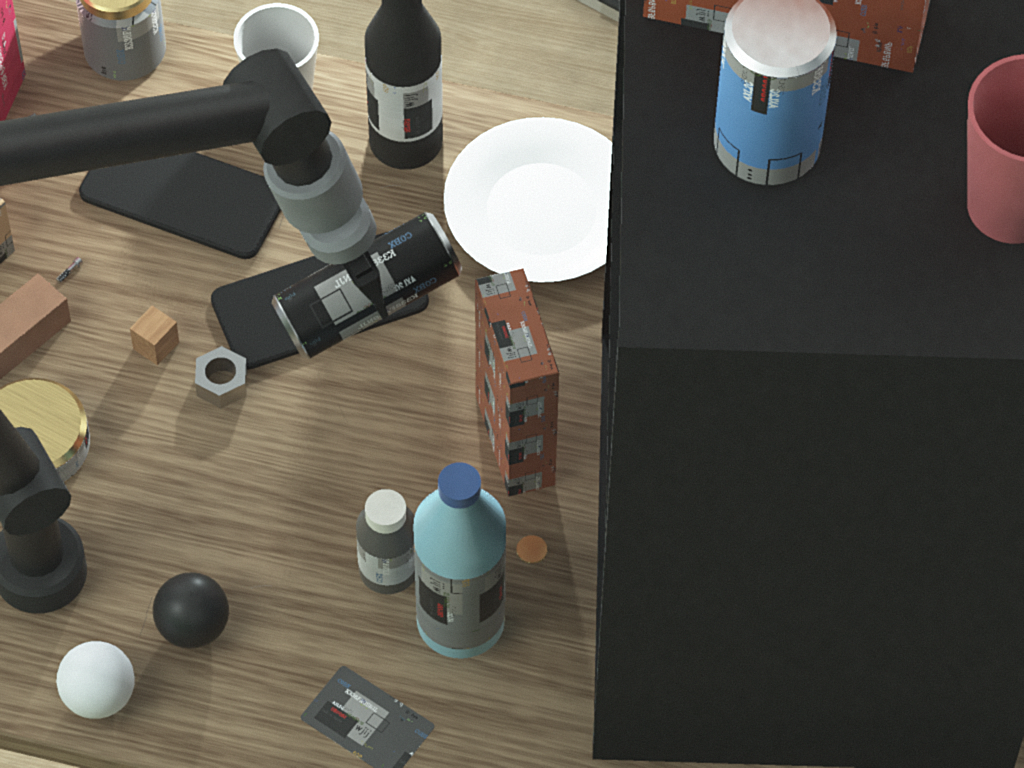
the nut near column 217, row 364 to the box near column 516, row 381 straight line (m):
0.30
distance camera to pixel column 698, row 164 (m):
2.25
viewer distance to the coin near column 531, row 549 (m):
2.78
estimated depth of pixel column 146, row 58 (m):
2.98
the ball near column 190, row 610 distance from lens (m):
2.69
